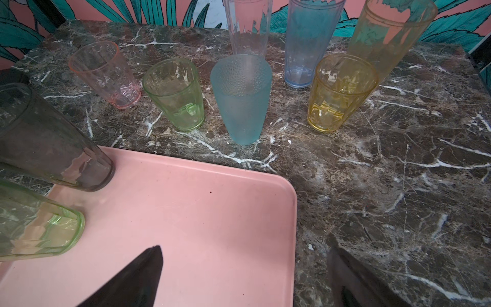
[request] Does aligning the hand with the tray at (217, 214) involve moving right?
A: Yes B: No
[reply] B
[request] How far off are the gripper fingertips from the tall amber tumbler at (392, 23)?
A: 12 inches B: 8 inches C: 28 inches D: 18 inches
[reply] A
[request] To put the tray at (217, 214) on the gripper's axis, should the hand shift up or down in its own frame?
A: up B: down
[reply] B
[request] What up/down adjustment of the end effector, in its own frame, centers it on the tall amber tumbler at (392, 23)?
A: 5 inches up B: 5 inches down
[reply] A
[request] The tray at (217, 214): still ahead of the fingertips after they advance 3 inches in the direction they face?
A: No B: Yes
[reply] B
